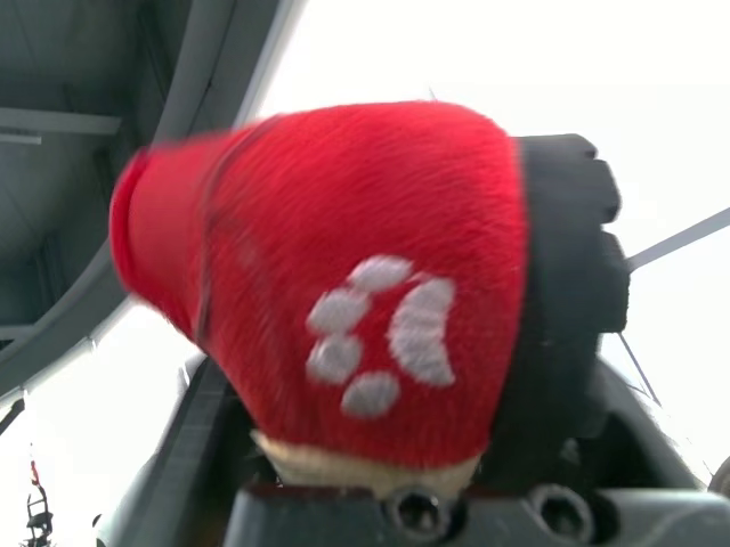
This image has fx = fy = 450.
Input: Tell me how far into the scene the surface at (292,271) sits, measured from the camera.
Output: About 5.7cm
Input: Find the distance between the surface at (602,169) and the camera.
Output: About 6.3cm
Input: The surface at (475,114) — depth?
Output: About 6.0cm
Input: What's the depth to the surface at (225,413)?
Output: About 6.6cm
